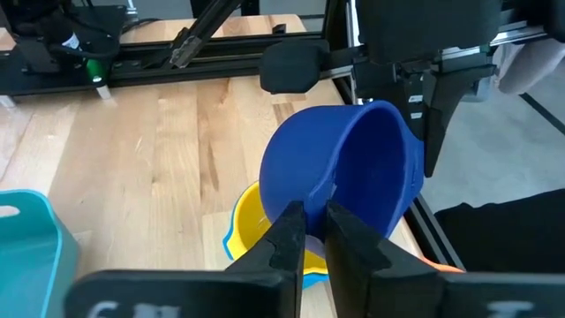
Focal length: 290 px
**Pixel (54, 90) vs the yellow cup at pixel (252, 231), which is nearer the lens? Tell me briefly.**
The yellow cup at pixel (252, 231).

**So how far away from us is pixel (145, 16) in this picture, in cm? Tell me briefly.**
Estimated at 48.9 cm.

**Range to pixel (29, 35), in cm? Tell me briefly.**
It's about 30.6 cm away.

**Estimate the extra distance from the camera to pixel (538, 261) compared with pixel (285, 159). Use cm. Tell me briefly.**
by 29.3 cm

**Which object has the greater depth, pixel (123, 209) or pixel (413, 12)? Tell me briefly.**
Pixel (123, 209) is farther.

